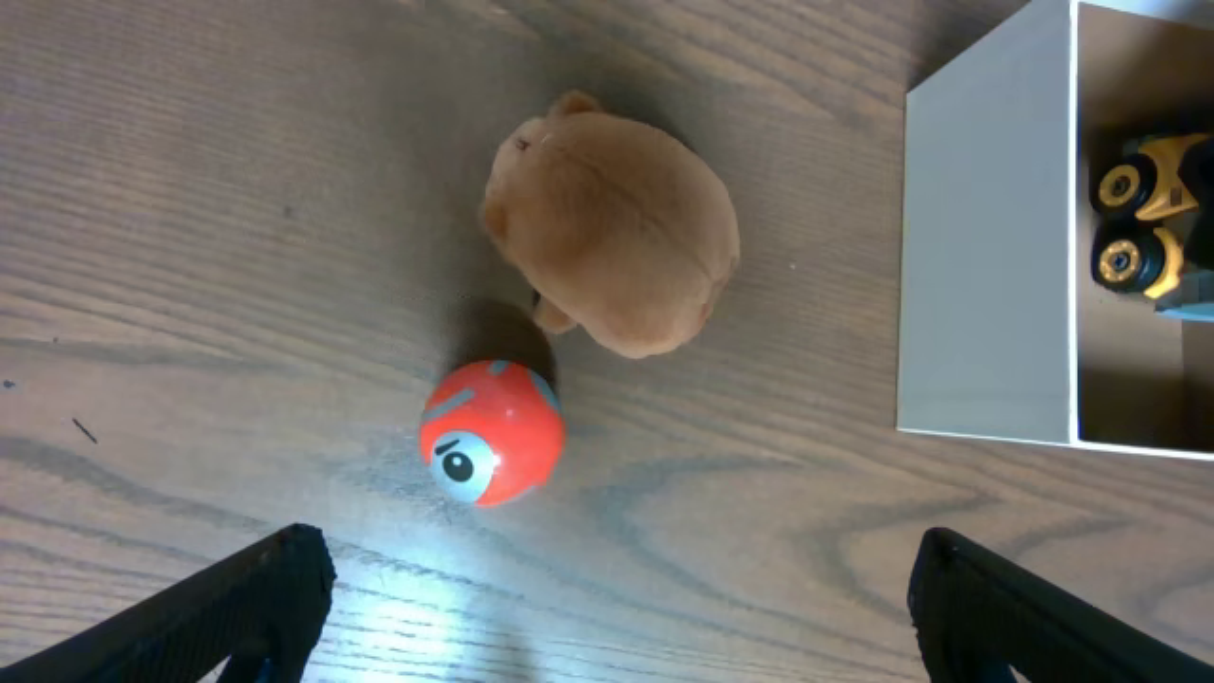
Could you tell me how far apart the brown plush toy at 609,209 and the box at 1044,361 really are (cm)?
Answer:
17.4 cm
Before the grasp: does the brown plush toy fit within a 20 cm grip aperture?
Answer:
Yes
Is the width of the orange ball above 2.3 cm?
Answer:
Yes
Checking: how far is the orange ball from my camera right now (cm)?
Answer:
22.8 cm
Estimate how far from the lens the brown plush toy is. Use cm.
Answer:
22.3 cm
